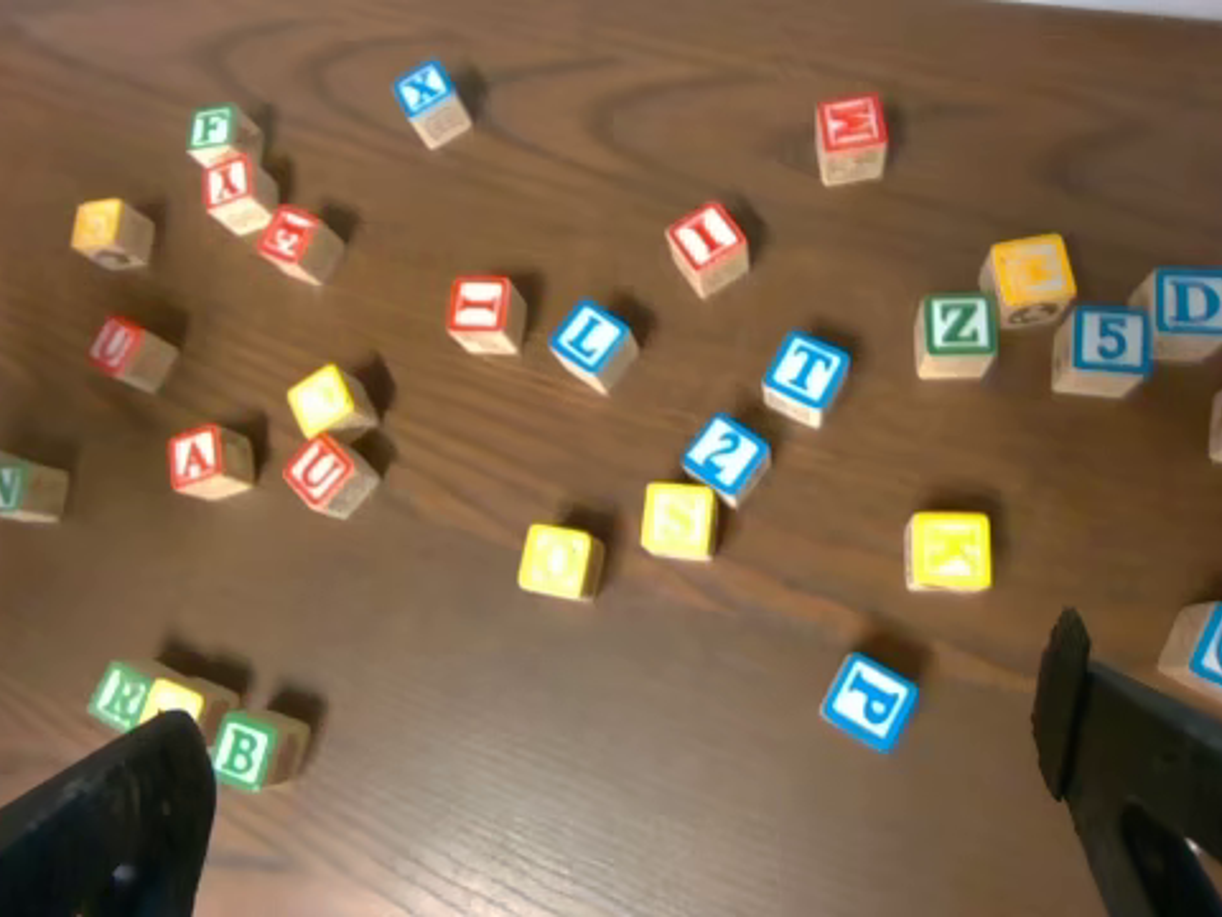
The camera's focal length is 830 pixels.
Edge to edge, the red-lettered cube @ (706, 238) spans 1.3 inches.
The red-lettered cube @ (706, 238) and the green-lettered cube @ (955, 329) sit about 4.8 inches from each other.
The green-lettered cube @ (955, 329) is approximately 1.3 inches in width.
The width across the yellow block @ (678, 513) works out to 1.2 inches.
